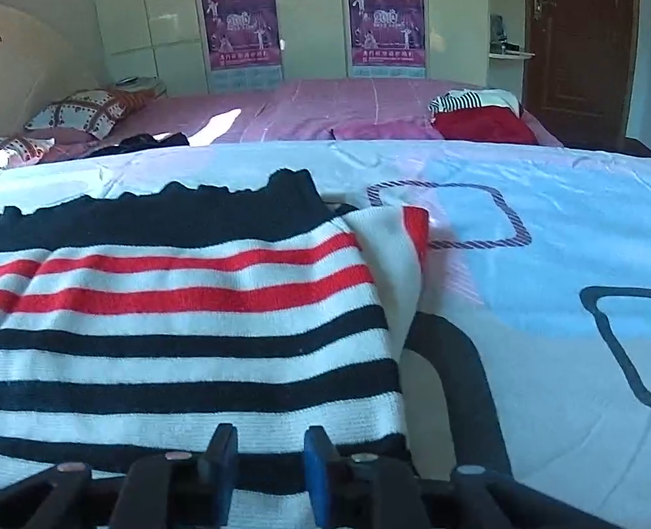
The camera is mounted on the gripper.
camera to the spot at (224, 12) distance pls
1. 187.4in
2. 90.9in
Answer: 2
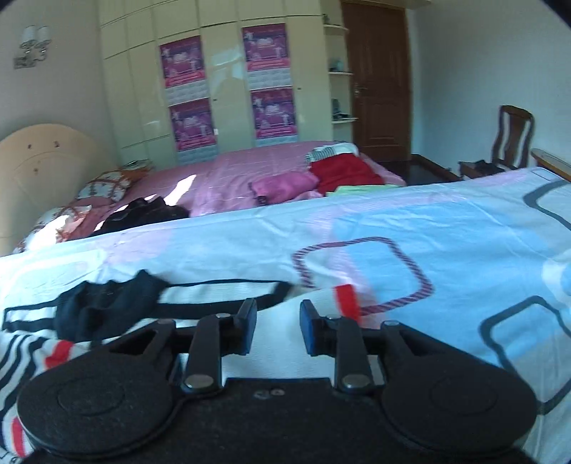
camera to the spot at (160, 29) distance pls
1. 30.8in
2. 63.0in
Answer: 2
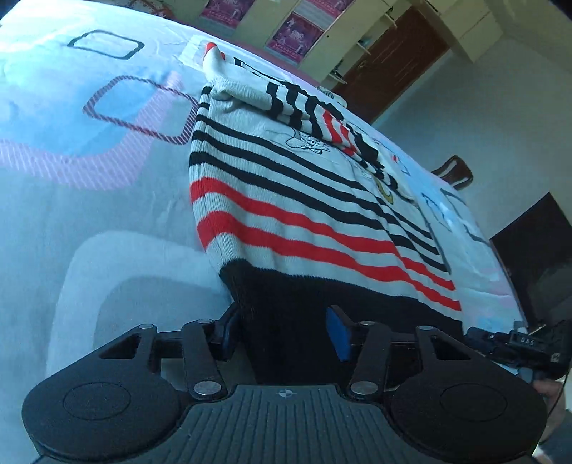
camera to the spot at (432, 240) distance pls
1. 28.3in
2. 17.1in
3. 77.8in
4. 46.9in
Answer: 2
